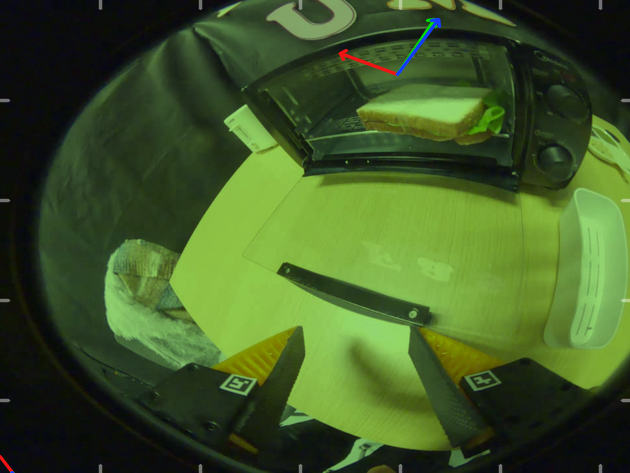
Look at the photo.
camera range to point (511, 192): 6 in
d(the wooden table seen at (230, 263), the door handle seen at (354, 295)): 10 in
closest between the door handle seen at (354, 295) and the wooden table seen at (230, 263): the door handle
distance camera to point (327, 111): 11 in
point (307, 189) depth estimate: 13 in
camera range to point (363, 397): 5 in
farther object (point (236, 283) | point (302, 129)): point (236, 283)
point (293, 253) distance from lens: 11 in
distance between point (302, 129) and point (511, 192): 10 in
